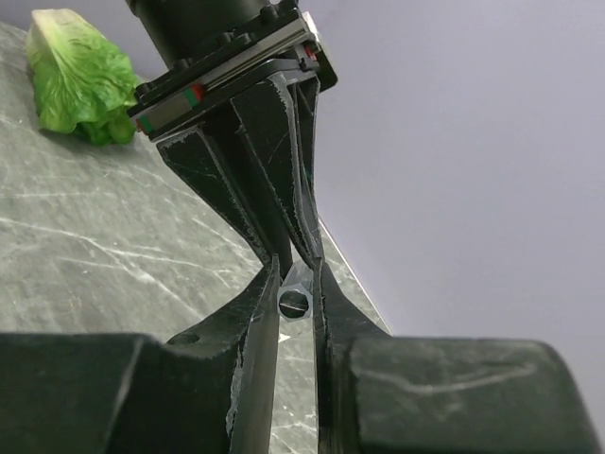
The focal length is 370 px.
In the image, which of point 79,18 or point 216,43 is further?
point 79,18

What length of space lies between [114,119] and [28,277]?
0.217 metres

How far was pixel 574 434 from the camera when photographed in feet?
0.097

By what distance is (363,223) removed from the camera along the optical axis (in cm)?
77.0

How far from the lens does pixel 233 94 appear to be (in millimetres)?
135

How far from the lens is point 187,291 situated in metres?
0.412

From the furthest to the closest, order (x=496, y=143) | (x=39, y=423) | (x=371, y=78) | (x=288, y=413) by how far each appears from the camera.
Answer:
1. (x=371, y=78)
2. (x=496, y=143)
3. (x=288, y=413)
4. (x=39, y=423)

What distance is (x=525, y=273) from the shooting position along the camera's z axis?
0.608 meters

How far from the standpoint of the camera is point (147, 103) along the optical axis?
0.143 metres

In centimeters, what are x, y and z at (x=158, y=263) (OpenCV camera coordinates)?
(-16.6, 4.2, 40.7)

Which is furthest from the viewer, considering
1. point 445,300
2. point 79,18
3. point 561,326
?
point 445,300

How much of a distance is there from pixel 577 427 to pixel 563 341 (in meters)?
0.684

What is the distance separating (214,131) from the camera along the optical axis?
14.6cm

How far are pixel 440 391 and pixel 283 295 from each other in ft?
0.320

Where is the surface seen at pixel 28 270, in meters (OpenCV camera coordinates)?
(-0.233, 0.037, 0.305)

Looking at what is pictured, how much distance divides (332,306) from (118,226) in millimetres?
370

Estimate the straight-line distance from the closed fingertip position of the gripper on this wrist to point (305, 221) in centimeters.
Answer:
2.1

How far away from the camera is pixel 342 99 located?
0.794 m

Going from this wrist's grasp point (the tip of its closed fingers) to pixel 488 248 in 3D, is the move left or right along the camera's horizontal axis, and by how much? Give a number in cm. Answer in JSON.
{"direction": "right", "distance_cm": 31.4}

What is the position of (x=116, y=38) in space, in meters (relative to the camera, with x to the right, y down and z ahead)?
(-0.310, -0.300, 0.591)

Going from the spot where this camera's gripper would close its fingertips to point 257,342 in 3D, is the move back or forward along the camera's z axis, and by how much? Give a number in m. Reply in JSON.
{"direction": "back", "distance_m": 0.067}

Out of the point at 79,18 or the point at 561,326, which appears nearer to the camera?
the point at 79,18

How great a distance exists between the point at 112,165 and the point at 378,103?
513mm

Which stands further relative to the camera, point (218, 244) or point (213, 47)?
point (218, 244)

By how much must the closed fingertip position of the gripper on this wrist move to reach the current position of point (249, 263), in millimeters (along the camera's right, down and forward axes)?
(-80, 35, 375)

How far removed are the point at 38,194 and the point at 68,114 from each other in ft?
0.319

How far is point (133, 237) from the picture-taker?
0.405m
